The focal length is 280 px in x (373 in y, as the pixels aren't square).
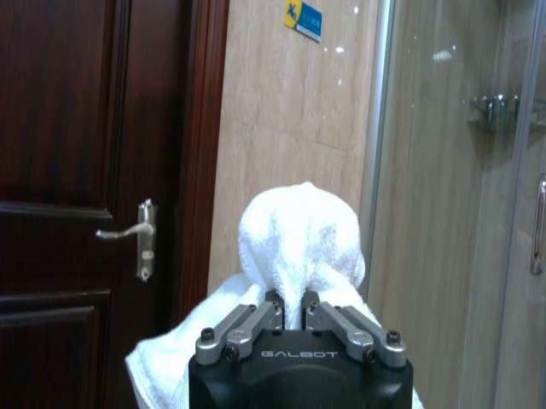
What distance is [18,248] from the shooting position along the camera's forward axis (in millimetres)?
592

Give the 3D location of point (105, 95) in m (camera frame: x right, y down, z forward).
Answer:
(-0.394, -0.196, 0.643)

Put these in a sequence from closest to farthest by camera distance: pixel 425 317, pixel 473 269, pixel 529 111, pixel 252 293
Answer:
1. pixel 252 293
2. pixel 529 111
3. pixel 473 269
4. pixel 425 317

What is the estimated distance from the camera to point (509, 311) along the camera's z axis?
586mm

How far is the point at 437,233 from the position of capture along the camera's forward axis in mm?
724

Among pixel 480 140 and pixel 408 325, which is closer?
pixel 480 140

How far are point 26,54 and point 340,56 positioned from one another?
0.76 meters

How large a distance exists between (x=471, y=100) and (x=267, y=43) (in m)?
0.51

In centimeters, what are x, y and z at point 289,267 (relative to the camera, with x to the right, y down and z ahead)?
(1.1, 3.6, 22.2)

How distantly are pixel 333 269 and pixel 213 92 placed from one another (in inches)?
19.69

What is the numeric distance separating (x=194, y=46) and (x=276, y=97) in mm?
216

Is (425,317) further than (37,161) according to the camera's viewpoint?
Yes

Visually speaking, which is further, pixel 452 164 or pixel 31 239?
pixel 452 164

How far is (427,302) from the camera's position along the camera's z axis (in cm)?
73.2

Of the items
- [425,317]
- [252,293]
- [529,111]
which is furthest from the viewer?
[425,317]

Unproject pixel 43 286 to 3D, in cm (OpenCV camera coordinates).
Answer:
(-51.2, 13.0, 61.2)

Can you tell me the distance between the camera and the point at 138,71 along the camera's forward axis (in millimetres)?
671

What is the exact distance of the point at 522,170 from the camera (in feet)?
1.91

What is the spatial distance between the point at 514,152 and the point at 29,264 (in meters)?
1.06

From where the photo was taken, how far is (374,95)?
0.88 meters

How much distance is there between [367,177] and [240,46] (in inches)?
19.13

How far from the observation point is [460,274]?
0.67 meters

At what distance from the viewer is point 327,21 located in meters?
0.79
